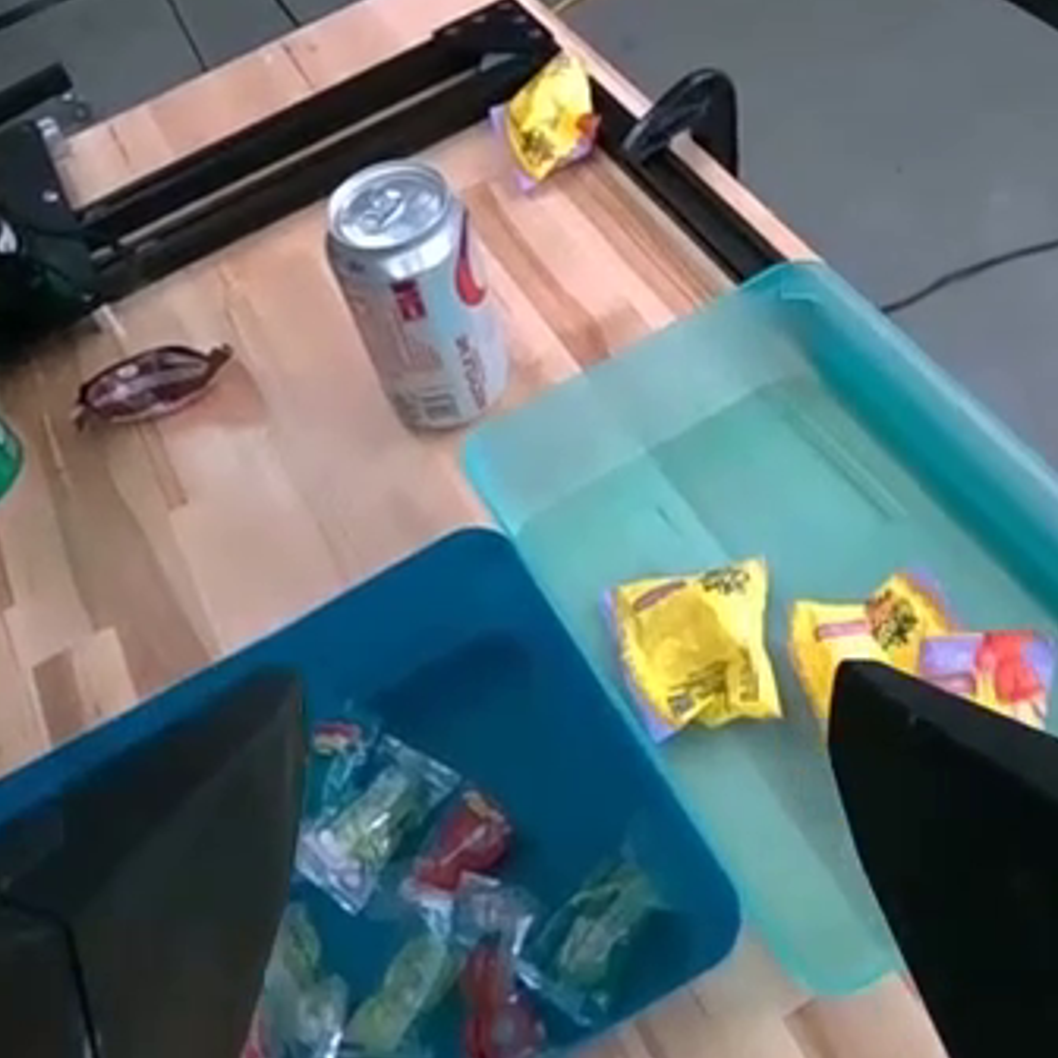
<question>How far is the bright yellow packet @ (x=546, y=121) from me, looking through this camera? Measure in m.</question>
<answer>Around 0.601 m.</answer>
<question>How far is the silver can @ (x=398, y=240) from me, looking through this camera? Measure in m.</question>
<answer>Around 0.426 m.</answer>
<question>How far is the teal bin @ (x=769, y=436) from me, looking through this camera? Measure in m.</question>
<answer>Around 0.485 m.</answer>
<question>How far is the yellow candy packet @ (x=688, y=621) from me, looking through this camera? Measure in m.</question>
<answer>Around 0.425 m.</answer>
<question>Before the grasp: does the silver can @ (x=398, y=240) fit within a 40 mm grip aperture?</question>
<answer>Nope.</answer>
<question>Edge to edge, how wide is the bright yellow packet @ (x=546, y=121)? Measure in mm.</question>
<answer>Something like 55 mm.</answer>
